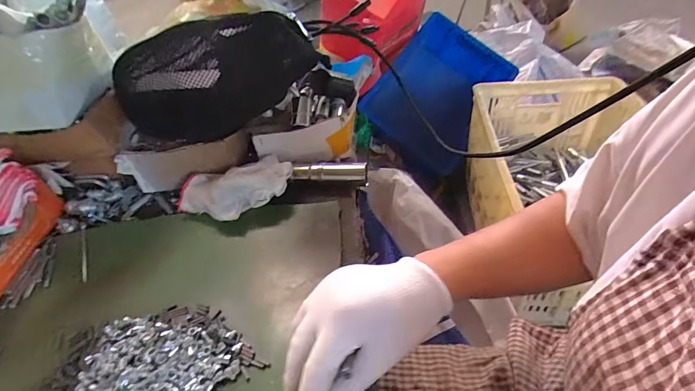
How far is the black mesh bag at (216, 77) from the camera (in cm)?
46.7
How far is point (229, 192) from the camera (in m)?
0.413
